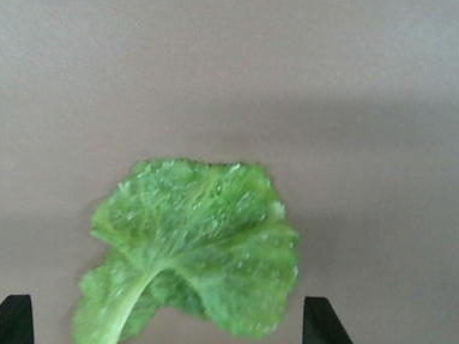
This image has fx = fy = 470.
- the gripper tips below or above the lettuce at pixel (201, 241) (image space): below
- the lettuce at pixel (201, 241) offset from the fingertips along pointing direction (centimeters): 13
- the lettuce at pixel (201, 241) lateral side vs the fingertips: right
